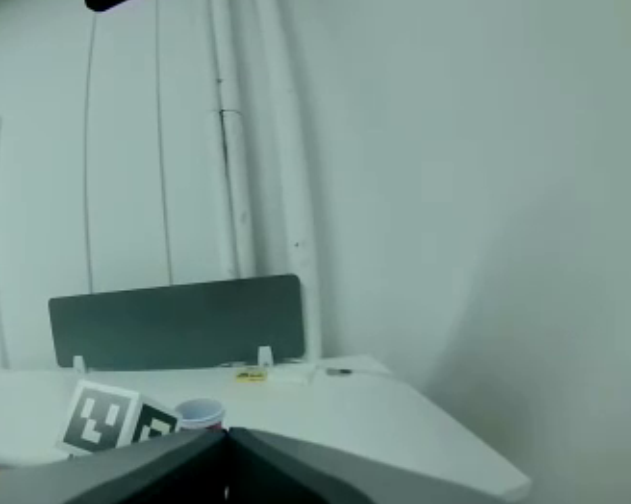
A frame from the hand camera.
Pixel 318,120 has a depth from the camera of 101.8 cm.
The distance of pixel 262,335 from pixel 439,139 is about 65.1 cm.
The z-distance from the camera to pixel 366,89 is 99.9 cm.
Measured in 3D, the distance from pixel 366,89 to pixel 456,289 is 74.9 cm.
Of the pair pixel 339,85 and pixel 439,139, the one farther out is pixel 339,85.
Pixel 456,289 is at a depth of 62.5 cm.
